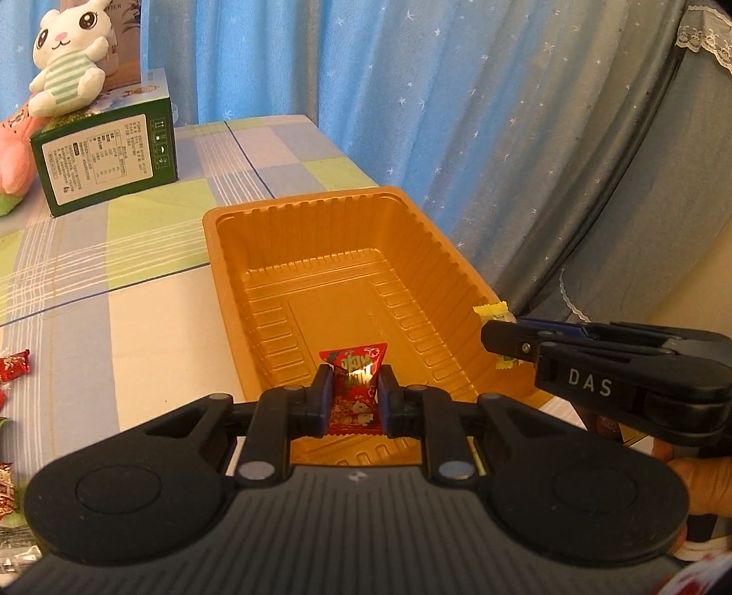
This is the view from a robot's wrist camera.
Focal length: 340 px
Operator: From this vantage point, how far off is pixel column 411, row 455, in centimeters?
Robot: around 23.6 cm
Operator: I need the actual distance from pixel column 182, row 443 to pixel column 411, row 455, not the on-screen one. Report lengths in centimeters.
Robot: around 21.0 cm
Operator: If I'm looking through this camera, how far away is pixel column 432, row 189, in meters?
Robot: around 0.988 m
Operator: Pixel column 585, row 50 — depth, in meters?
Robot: around 0.588 m
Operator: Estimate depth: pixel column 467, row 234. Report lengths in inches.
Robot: around 43.9 in
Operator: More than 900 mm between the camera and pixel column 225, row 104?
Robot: no
